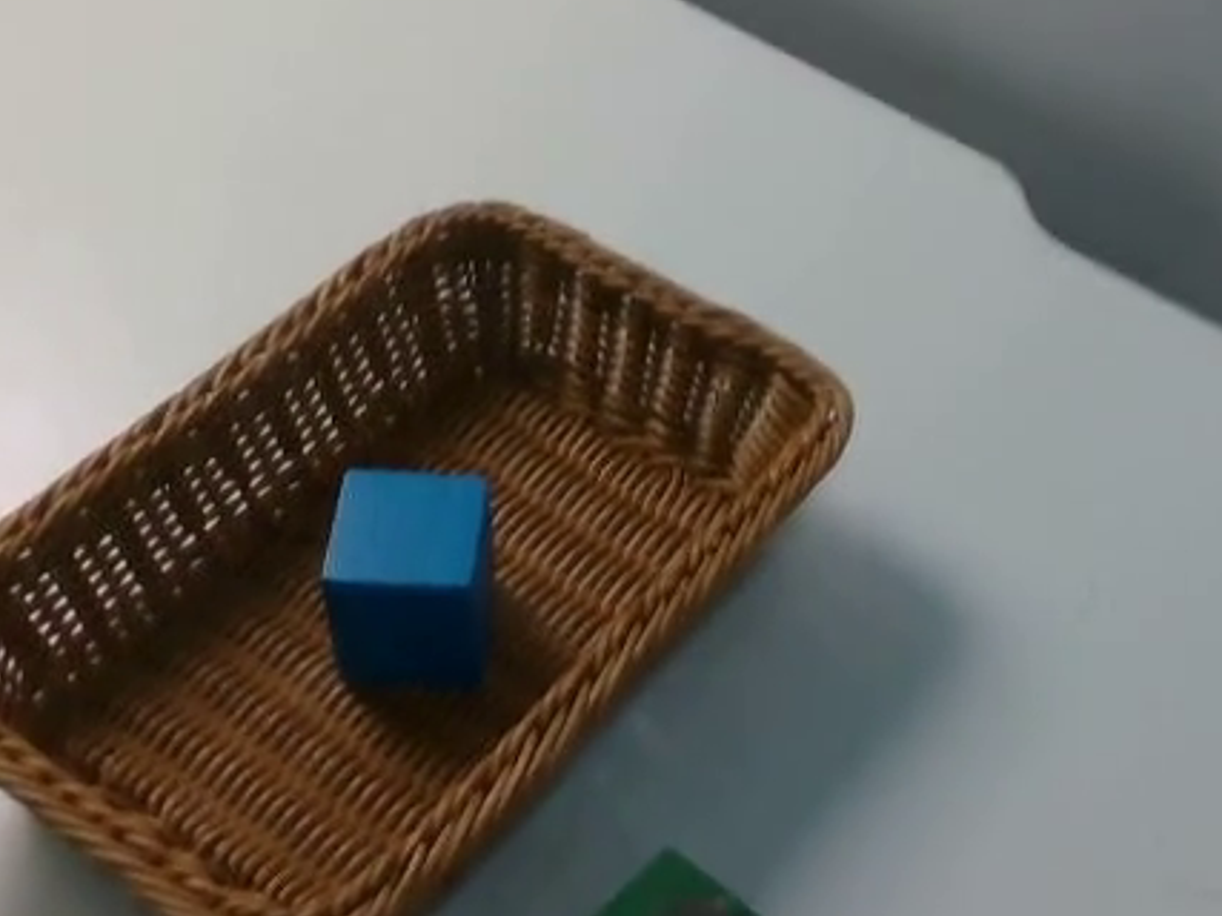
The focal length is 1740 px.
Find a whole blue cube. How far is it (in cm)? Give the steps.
Pixel: (410, 568)
Endpoints: (407, 473), (407, 685)
Size in the image = 685 − 473 = 212 px
Actual size ≈ 7.2 cm
Depth = focal length × actual size ÷ size in the image = 1740 × 7.2 ÷ 212 = 59.1 cm
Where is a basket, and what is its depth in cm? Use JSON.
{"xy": [115, 654], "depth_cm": 60.1}
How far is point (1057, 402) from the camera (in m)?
0.715
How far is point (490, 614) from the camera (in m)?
0.605
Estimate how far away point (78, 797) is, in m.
0.501
